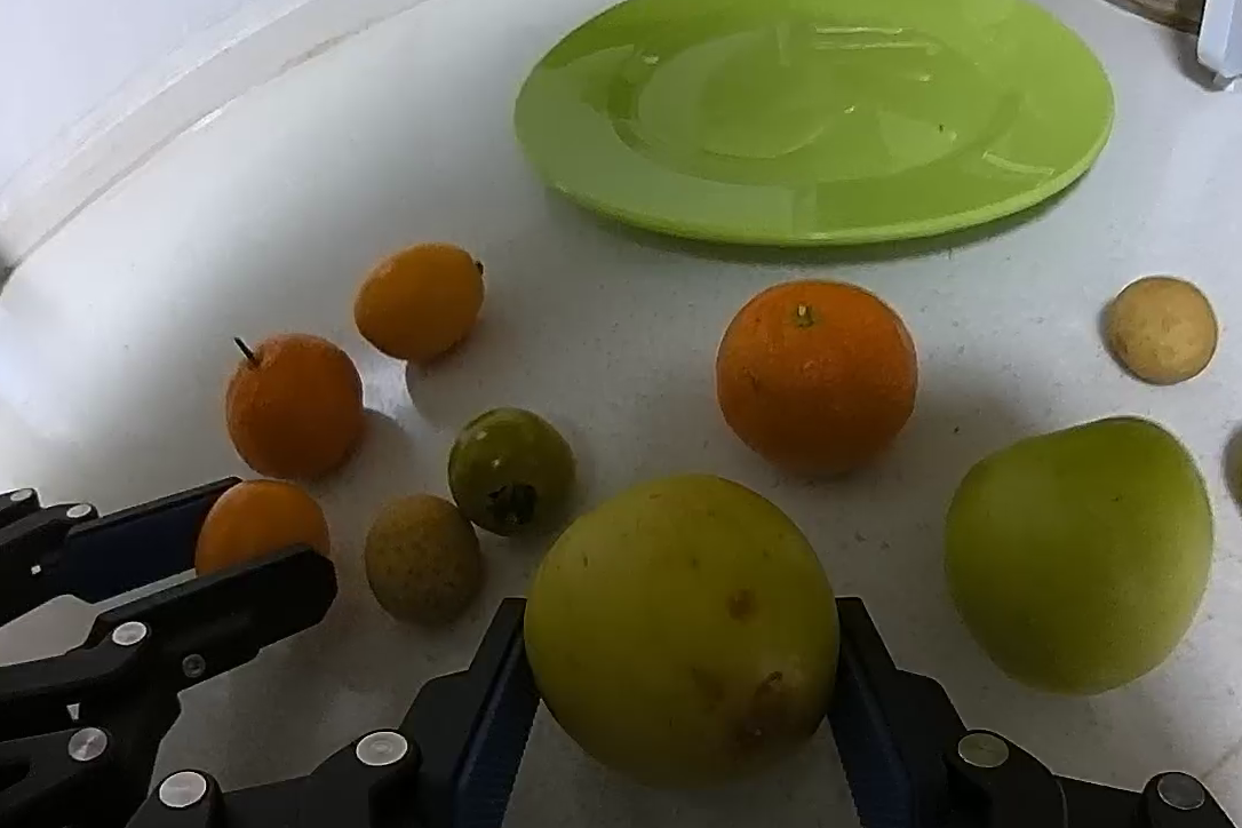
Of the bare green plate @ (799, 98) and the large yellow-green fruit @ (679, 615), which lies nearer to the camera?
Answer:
the large yellow-green fruit
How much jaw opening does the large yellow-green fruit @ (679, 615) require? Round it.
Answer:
Something like 4 cm.
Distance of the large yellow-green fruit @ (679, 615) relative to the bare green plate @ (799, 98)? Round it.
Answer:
21 cm
